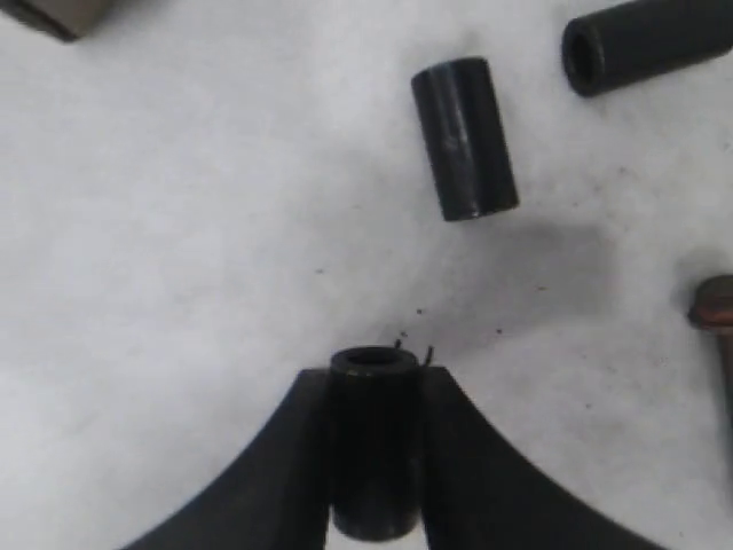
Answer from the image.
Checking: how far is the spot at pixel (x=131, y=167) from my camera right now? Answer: 17.2 centimetres.
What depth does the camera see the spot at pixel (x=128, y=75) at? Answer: 17.0 centimetres.
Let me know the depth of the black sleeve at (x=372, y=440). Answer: 10.3 centimetres.
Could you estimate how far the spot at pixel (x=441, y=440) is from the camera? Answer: 8.7 centimetres.
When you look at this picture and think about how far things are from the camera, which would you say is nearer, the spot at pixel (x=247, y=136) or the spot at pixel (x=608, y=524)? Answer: The spot at pixel (x=608, y=524).
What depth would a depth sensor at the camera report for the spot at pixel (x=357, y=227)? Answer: 17.8 centimetres.
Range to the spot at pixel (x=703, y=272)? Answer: 18.9 centimetres.
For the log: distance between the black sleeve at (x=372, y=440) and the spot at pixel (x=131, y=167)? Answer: 11.6 centimetres.
